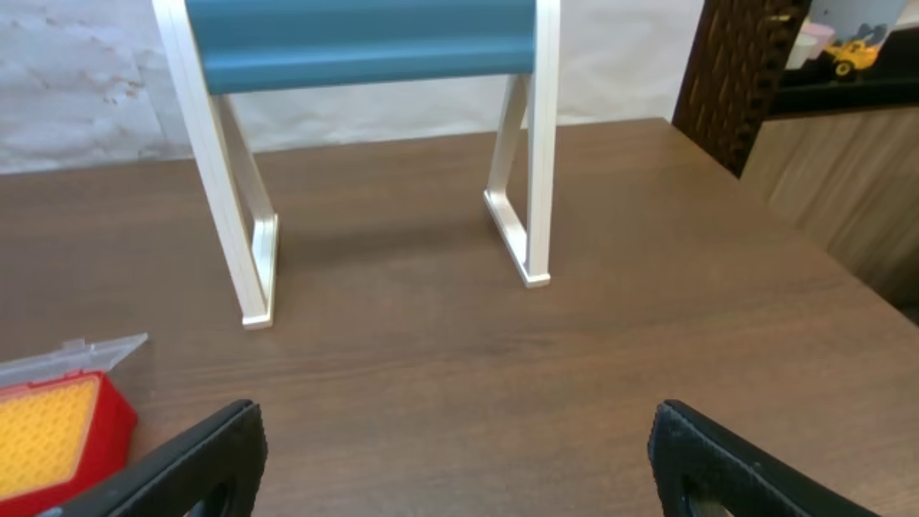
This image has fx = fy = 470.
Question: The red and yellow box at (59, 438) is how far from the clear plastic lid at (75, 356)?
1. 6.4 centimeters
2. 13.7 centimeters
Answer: 2

